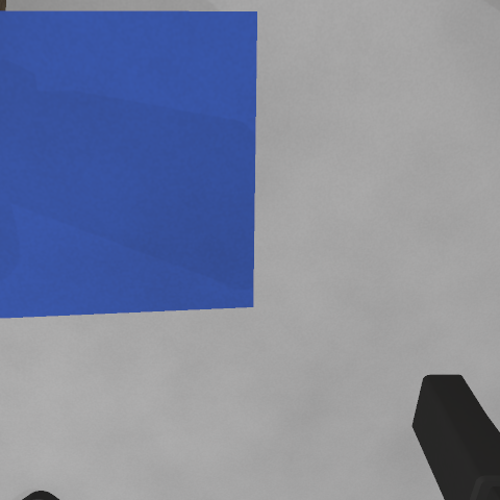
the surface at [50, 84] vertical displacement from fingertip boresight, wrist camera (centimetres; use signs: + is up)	5.0
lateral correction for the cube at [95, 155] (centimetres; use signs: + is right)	-1.2
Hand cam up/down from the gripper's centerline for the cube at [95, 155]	up
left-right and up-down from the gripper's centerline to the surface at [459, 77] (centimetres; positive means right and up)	(7.8, 4.3)
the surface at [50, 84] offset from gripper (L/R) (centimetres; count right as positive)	-1.8
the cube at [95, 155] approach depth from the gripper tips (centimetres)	2.0
